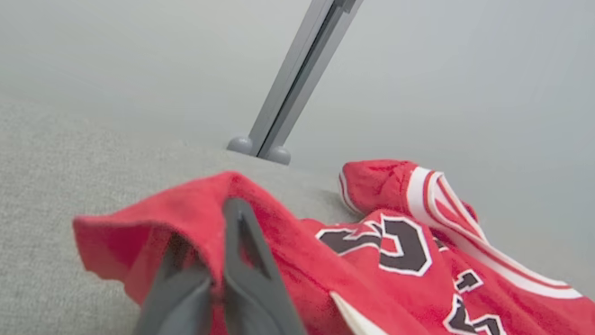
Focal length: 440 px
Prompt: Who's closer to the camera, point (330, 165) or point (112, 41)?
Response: Pretty sure it's point (112, 41).

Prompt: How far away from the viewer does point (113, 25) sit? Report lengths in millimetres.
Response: Close to 561 millimeters.

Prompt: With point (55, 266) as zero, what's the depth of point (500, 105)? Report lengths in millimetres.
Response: Close to 591 millimeters.

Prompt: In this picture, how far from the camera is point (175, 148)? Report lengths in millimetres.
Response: Point (175, 148) sits about 356 millimeters away.

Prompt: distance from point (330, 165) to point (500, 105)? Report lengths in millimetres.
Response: Just about 293 millimeters.

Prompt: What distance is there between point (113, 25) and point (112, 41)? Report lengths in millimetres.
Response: Somewhere around 22 millimeters.

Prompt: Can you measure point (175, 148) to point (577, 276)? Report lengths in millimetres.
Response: It's about 442 millimeters.

